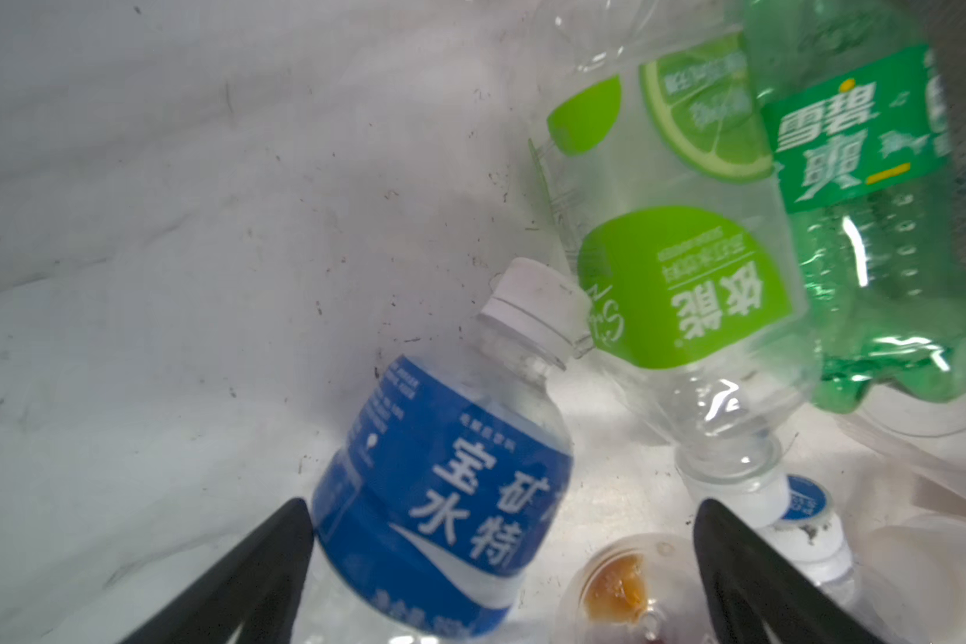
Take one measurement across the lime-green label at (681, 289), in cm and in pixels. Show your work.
True size ≈ 3.9 cm
Edges: (655, 208), (703, 357)
Size in pixels = √((703 − 655)² + (357 − 208)²) = 157 px
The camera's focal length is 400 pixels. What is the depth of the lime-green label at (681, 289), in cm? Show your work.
Depth = focal length × true size ÷ size in pixels = 400 × 3.9 ÷ 157 = 9.9 cm
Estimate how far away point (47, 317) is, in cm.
12.3
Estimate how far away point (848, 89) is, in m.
0.106
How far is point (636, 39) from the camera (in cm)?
9.9
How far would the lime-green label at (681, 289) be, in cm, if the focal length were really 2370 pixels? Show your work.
Depth = focal length × true size ÷ size in pixels = 2370 × 3.9 ÷ 157 = 58.9 cm
